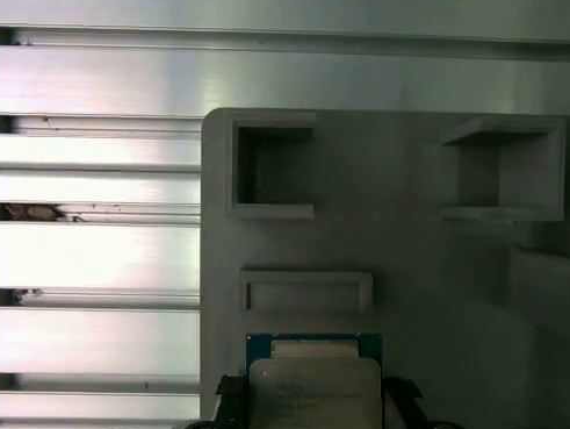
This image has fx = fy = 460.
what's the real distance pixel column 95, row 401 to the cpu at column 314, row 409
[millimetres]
126 mm
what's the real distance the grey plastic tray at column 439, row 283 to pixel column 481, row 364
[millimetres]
43 mm
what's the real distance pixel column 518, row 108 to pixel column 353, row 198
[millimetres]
88 mm
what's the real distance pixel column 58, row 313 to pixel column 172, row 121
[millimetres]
103 mm
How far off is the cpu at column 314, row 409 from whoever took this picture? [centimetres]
14.2 cm
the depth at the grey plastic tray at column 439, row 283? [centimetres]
20.8 cm
